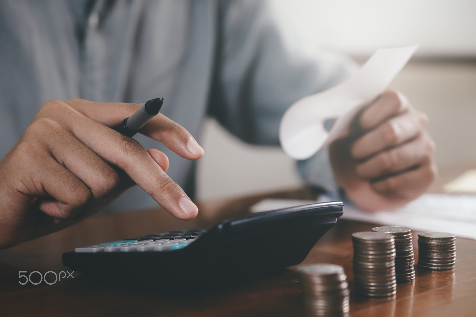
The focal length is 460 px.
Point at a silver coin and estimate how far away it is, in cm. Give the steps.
Pixel: (372, 236)
Opposite edges: (352, 235), (394, 238)
Size in pixels = sqrt((394 - 352)**2 + (238 - 235)**2) = 42 px
True size ~ 2.4 cm
Distance from the camera = focal length * true size / size in pixels = 460 * 2.4 / 42 = 26.3 cm
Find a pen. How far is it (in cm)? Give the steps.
Pixel: (140, 117)
Opposite edges: (121, 133), (163, 98)
Size in pixels = sqrt((163 - 121)**2 + (133 - 98)**2) = 55 px
True size ~ 3.9 cm
Distance from the camera = focal length * true size / size in pixels = 460 * 3.9 / 55 = 32.6 cm
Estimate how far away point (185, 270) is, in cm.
25.3
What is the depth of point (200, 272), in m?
0.257
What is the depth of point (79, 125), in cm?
35.0
